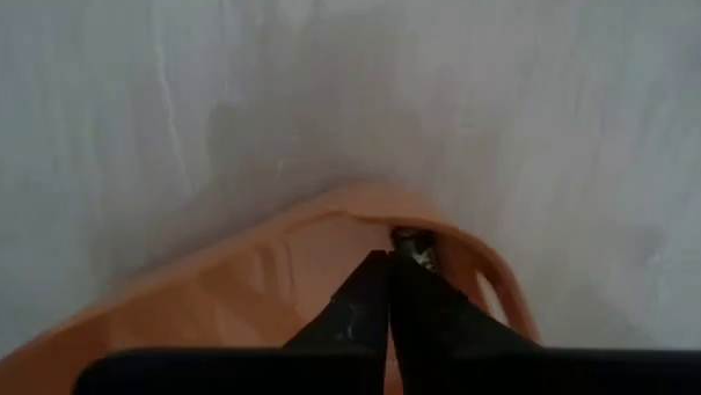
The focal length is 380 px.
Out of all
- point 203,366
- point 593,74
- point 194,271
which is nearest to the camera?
point 203,366

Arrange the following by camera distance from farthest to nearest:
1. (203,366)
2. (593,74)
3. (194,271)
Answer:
(194,271) → (593,74) → (203,366)

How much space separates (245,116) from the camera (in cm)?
12.9

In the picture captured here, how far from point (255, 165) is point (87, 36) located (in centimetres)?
6.7

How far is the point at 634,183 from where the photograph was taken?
13.5cm

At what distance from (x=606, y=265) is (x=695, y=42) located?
0.08m

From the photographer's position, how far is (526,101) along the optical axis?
0.414ft

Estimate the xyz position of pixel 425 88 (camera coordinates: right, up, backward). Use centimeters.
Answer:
(2.5, 3.6, -12.5)

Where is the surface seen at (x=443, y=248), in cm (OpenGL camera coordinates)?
(3.3, -1.8, -13.5)

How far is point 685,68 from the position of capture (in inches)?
4.79

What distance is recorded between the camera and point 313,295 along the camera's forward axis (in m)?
0.15

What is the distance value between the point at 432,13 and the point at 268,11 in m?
0.05

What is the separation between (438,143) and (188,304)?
114 mm

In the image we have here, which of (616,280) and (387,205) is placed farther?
(616,280)

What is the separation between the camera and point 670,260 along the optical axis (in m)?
0.14

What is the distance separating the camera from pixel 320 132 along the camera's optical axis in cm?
13.1

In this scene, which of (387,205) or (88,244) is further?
(88,244)

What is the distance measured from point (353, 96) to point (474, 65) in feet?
0.13

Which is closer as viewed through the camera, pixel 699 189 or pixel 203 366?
pixel 203 366

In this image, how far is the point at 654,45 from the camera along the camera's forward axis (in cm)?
12.0

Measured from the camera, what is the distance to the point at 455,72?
123 millimetres

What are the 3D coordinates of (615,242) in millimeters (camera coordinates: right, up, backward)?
(101, -17, -142)

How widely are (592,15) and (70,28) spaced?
16.7 centimetres
